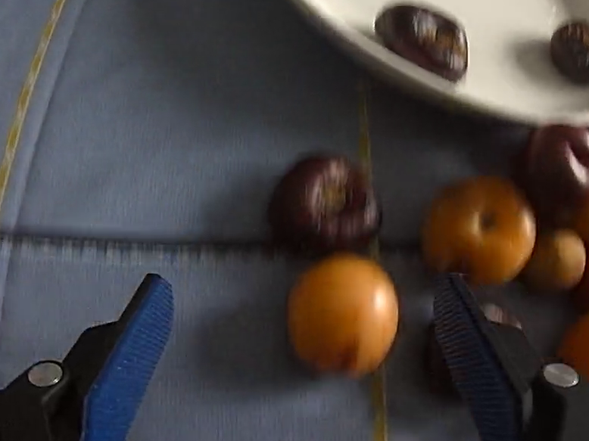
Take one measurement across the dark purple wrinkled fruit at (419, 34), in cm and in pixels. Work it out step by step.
Physical size ≈ 4.4 cm
Opposite edges: (379, 14), (467, 58)
Apparent size = sqrt((467 - 379)^2 + (58 - 14)^2) = 98 px
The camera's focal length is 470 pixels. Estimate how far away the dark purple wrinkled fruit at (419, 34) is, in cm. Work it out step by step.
Distance = focal length * physical size / apparent size = 470 * 4.4 / 98 = 21.1 cm
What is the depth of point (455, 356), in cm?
9.9
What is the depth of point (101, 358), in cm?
7.8
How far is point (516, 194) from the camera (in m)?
0.165
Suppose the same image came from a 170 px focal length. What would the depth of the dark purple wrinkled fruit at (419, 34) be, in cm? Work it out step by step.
Distance = focal length * physical size / apparent size = 170 * 4.4 / 98 = 7.6 cm
